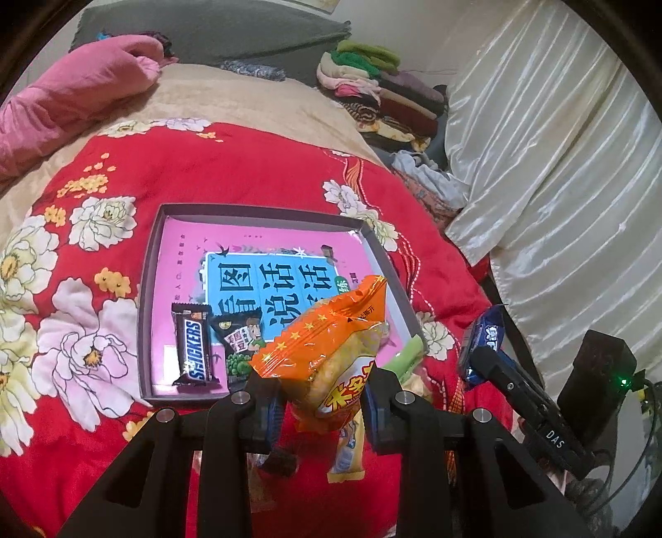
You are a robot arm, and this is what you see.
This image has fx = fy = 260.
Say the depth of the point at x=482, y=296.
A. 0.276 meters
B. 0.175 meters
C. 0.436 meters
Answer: C
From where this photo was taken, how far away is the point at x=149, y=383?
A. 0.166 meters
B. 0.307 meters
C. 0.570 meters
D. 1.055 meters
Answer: A
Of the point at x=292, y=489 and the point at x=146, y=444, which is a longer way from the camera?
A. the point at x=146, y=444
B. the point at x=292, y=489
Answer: B
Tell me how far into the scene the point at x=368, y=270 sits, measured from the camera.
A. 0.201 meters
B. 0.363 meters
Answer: B
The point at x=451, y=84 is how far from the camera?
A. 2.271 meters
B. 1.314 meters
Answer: B
